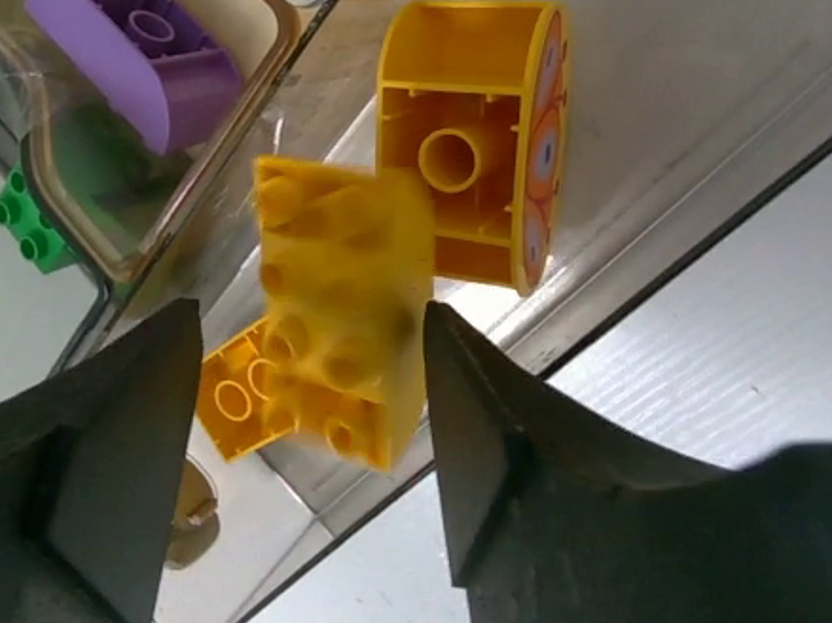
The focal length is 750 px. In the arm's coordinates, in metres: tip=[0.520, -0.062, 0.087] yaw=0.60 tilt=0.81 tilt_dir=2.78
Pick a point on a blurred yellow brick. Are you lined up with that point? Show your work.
Blurred yellow brick: at (342, 315)
Spot straight below the gripper: (309, 319)
Offset right in the image ~ 0.009 m
Offset up in the image ~ 0.003 m
Image right, in the arm's axes = (cos(yaw), sin(yaw)) = (cos(0.60), sin(0.60)) = (0.825, 0.565)
Image up, in the arm's axes = (-sin(yaw), cos(yaw)) = (-0.565, 0.825)
Move = offset right * image right + offset up * image up = 0.009 * (0.825, 0.565) + 0.003 * (-0.565, 0.825) = (0.006, 0.008) m
New position = tip + move = (0.520, -0.062) + (0.006, 0.008) = (0.526, -0.054) m
Length of the move = sqrt(0.006**2 + 0.008**2) = 0.010 m
Lined up (within 0.02 m)? 0.010 < 0.02, so yes
